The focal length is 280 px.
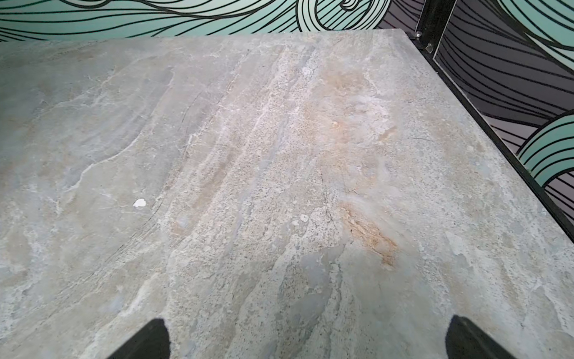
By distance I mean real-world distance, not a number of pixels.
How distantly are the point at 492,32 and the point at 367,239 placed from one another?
0.316 meters

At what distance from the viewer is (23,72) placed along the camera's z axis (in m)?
0.322

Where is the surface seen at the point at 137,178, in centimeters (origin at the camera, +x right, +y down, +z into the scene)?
(-11.8, -0.1, 23.3)

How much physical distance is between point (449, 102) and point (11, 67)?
48.1 centimetres

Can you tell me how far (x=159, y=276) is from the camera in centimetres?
18.5

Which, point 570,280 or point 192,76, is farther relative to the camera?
point 192,76

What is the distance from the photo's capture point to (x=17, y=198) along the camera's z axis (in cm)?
22.3

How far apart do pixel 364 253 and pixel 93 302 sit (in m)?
0.169

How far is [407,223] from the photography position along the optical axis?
0.206 m

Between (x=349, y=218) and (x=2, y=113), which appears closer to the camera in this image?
(x=349, y=218)

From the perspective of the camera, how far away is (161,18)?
0.392 metres

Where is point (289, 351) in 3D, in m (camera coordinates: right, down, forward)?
(0.002, 0.089, 0.158)

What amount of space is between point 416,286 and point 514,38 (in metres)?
0.304

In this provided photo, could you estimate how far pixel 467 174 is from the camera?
235 millimetres

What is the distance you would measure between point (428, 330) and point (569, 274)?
11.3 centimetres

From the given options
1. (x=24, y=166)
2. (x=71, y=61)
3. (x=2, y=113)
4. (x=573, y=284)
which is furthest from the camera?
(x=71, y=61)

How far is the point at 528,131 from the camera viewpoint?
0.980 ft

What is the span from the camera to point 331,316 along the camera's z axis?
16.8cm

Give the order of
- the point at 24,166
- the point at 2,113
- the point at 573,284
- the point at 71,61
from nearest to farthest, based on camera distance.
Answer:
the point at 573,284, the point at 24,166, the point at 2,113, the point at 71,61

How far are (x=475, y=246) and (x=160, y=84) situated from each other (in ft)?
1.069

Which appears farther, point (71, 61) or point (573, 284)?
point (71, 61)

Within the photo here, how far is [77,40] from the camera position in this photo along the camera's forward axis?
0.396m

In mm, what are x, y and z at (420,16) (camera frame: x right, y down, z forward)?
(210, -239, 423)
